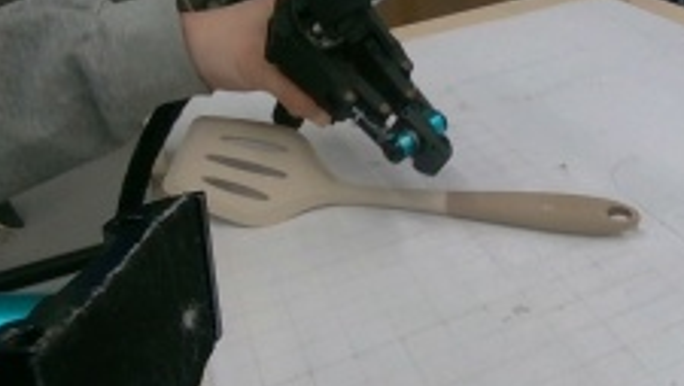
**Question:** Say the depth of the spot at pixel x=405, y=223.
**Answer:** About 426 mm.

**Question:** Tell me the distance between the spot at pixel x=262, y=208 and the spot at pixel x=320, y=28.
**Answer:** About 134 mm apart.

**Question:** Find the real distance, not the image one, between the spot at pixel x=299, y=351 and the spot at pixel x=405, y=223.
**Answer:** Looks like 118 mm.

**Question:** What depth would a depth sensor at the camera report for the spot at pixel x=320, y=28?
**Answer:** Estimated at 390 mm.

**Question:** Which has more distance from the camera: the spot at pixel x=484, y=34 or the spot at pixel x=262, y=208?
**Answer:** The spot at pixel x=484, y=34, by depth.

